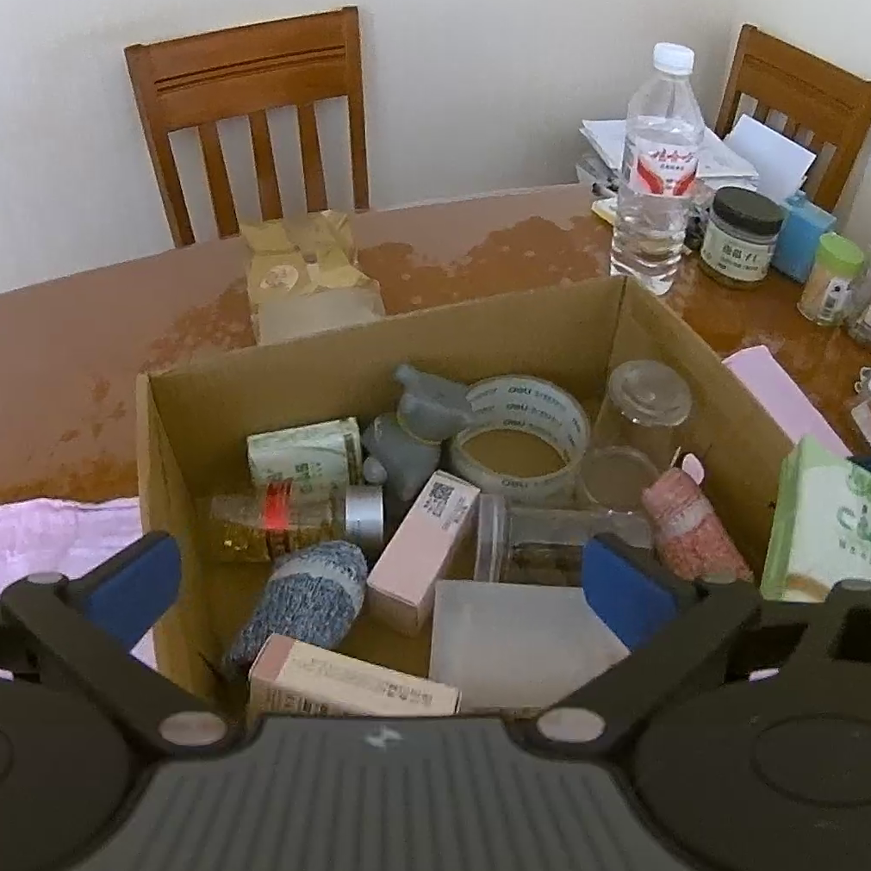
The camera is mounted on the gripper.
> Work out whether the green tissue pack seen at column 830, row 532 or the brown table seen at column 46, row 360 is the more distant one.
I think the brown table.
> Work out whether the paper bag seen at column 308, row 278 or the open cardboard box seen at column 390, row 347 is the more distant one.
I think the paper bag.
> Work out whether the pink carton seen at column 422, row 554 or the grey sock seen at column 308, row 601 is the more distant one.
I think the pink carton.
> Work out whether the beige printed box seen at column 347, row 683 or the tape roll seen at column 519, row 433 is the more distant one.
I think the tape roll.
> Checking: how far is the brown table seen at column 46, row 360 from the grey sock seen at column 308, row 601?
Approximately 35.8 centimeters.
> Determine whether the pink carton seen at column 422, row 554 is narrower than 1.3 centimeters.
no
